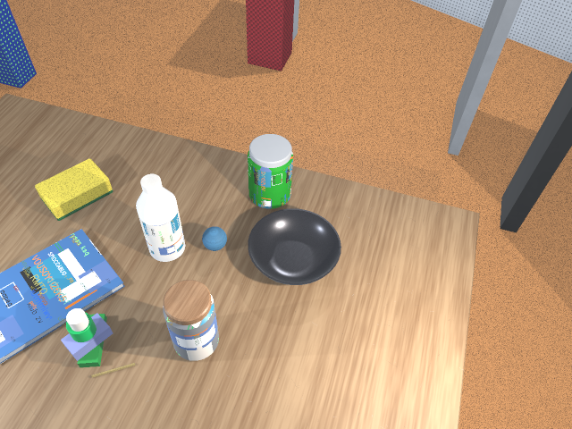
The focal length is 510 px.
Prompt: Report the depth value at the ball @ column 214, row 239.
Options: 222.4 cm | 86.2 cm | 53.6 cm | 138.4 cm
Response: 86.2 cm

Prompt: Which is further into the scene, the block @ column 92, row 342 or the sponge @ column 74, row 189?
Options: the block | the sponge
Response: the sponge

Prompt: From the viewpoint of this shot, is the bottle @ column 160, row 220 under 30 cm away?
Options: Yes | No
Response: No

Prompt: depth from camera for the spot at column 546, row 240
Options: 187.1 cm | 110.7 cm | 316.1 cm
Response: 187.1 cm

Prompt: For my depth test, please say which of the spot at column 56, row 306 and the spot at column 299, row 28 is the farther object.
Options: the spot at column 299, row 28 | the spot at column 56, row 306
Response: the spot at column 299, row 28

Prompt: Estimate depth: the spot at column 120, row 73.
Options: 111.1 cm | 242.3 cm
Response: 242.3 cm

